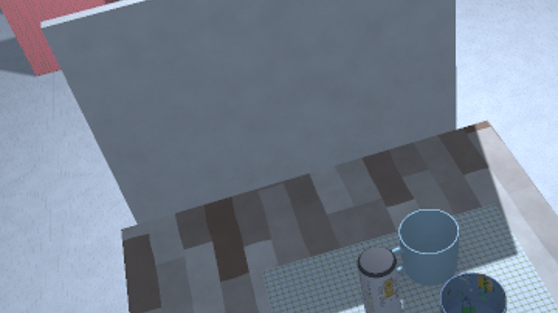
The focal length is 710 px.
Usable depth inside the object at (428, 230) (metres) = 0.076
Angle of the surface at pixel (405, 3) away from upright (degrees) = 0
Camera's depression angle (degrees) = 42
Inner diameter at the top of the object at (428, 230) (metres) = 0.084
